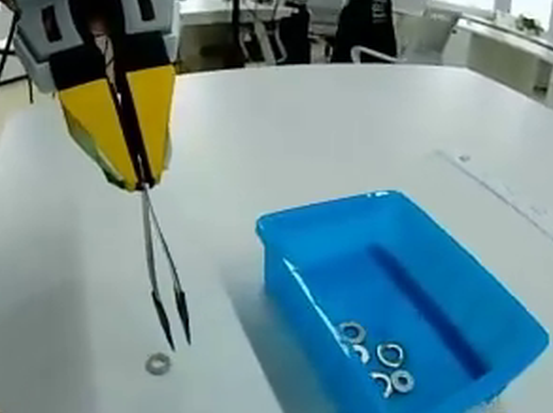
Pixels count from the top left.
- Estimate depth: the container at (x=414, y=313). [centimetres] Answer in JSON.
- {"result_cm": 26.5}
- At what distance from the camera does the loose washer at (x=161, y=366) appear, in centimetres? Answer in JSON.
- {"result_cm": 21.8}
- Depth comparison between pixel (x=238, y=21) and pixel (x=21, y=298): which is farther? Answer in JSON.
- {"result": "pixel (x=238, y=21)"}
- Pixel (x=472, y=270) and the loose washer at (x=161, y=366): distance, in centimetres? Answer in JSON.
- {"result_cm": 20.7}
